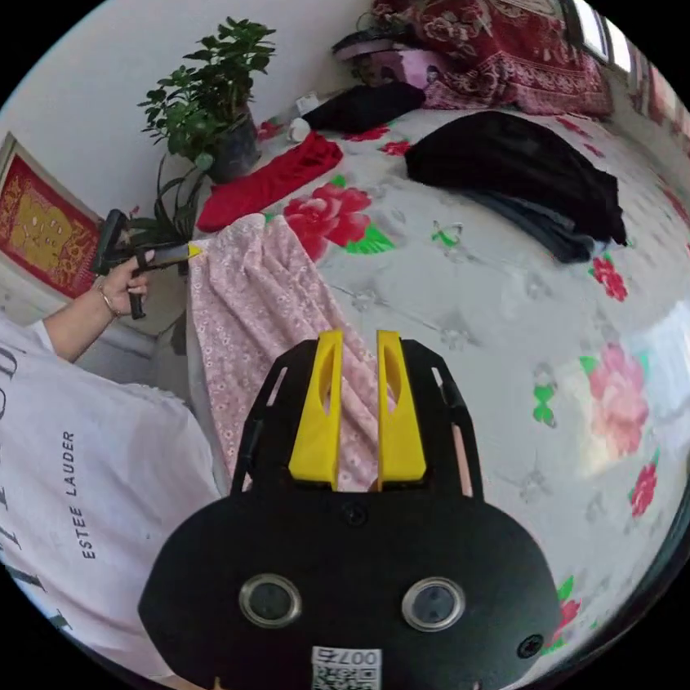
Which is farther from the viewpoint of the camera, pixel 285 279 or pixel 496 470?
pixel 285 279

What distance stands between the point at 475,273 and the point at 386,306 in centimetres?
12.2

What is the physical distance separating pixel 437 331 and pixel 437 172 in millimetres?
269

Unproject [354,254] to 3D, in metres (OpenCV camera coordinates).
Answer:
(0.014, -0.125, 0.301)

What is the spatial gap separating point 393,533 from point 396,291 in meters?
0.257

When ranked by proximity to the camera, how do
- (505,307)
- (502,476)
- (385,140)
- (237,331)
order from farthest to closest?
(385,140), (237,331), (505,307), (502,476)

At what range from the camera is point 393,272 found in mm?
277

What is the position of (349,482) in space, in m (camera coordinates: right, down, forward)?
(0.005, 0.136, 0.204)

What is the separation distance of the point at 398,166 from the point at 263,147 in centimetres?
52.1

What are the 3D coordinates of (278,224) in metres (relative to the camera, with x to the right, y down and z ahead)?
(-0.115, -0.208, 0.354)

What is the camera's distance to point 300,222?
354mm

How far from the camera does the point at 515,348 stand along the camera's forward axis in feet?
0.691

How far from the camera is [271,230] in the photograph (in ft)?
1.174

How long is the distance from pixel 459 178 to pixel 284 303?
1.076 feet

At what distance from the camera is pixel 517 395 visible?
19.6 centimetres

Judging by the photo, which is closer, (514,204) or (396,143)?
(514,204)

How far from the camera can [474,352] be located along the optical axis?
223mm

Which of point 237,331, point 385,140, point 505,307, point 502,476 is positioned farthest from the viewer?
point 385,140

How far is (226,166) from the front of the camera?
1.361ft

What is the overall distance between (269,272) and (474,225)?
30.8 centimetres

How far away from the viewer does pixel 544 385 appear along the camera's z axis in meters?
0.189

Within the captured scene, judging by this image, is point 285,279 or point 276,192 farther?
point 276,192

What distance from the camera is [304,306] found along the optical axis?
0.280 meters
